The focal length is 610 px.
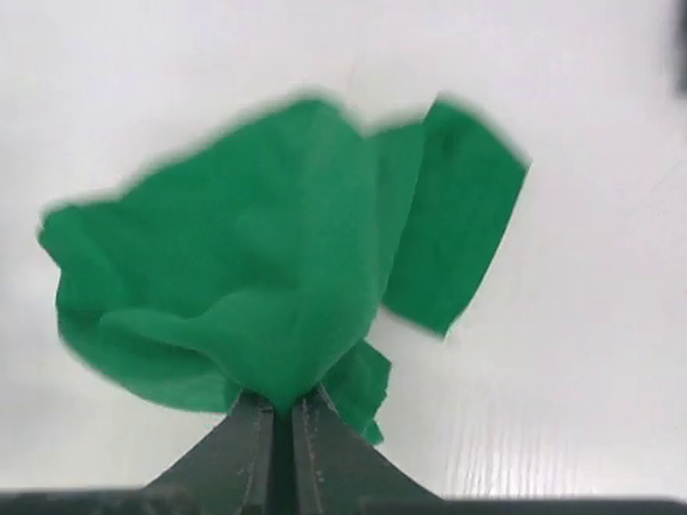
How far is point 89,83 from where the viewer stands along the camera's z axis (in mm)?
480

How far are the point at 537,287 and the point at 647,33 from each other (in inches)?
7.60

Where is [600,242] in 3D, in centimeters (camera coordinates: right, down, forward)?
(15.5, -0.8, 38.7)

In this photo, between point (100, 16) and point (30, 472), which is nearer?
point (30, 472)

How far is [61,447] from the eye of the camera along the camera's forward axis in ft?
1.25

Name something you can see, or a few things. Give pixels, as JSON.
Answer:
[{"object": "green cloth", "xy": [256, 284]}]

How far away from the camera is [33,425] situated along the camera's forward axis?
38.7 centimetres

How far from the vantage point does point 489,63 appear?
0.44 metres

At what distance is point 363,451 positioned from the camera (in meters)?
0.09

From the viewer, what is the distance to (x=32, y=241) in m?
0.44

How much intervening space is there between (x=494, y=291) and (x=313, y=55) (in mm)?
217

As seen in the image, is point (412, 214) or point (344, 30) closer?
point (412, 214)

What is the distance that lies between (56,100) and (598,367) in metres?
0.43

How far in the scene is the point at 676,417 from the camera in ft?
1.14

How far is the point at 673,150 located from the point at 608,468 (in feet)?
0.66

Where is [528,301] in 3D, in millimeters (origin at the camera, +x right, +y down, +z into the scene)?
(111, 28, 379)

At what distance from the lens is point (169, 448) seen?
0.38m
